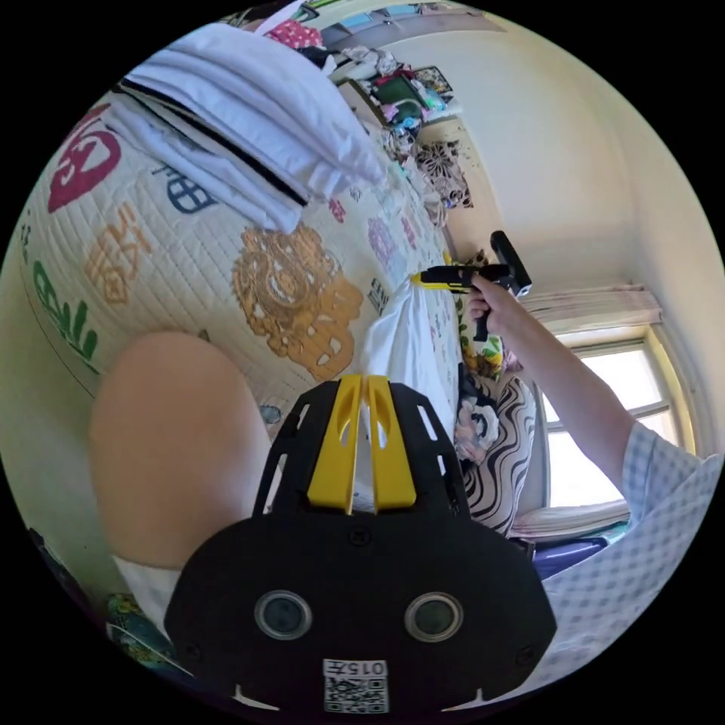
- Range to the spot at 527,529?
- The range from the camera to the spot at 527,529 is 741 mm.
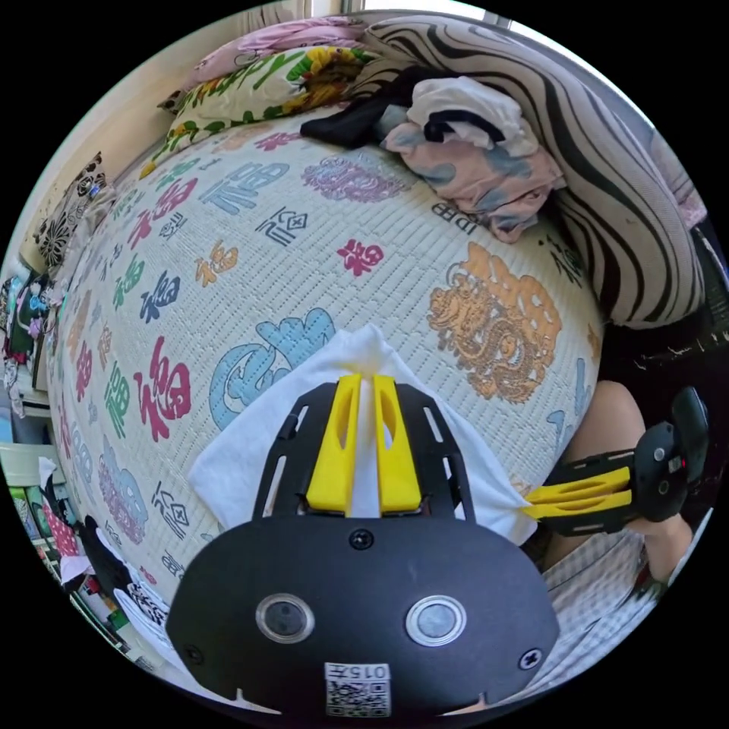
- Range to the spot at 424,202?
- The range from the camera to the spot at 424,202 is 241 mm.
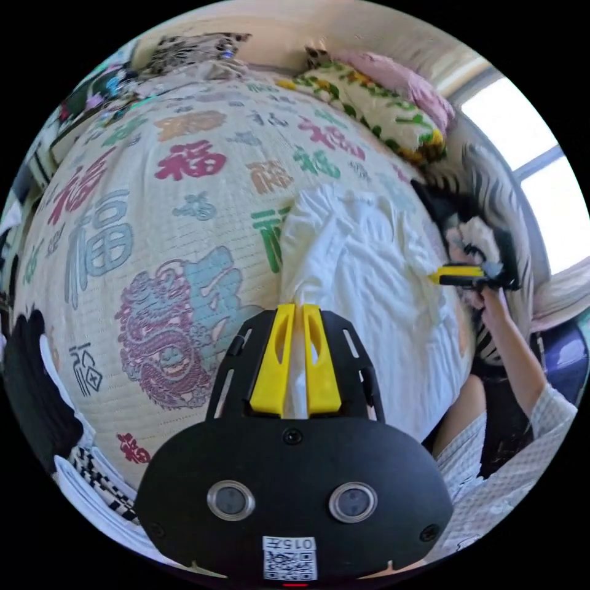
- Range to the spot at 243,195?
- The range from the camera to the spot at 243,195 is 225 mm.
